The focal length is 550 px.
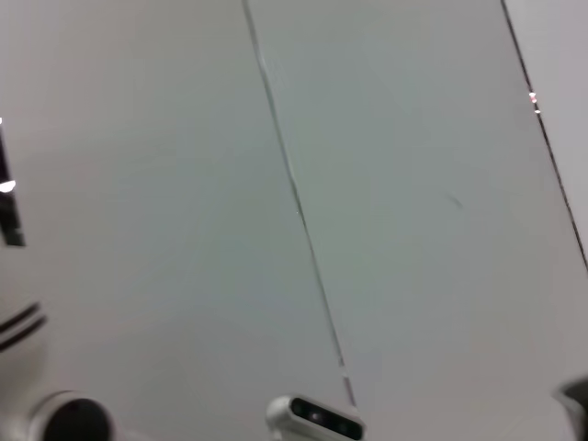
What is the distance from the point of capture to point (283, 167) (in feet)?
2.767

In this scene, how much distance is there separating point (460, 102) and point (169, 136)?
457 mm

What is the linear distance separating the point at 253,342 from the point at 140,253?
21.0 centimetres

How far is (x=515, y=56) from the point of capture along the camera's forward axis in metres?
0.911

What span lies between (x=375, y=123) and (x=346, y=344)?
1.119 feet

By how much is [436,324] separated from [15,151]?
669 millimetres

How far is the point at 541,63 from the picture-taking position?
2.893ft

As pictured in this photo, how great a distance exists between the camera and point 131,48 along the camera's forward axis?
82.4 centimetres

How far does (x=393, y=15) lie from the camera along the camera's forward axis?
2.902 ft

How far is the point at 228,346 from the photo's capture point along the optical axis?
81.5cm

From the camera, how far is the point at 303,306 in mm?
831

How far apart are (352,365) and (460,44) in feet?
1.751

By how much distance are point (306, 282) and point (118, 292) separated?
272 mm

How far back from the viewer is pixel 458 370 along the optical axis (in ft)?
2.789

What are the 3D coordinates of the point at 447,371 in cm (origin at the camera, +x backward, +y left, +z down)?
(-84.8, -22.4, 22.7)

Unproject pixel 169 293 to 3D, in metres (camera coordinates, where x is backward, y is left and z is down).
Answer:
(-0.812, 0.190, 0.104)

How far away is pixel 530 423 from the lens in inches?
33.75

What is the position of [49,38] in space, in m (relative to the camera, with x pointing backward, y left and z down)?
(-0.814, 0.364, -0.266)
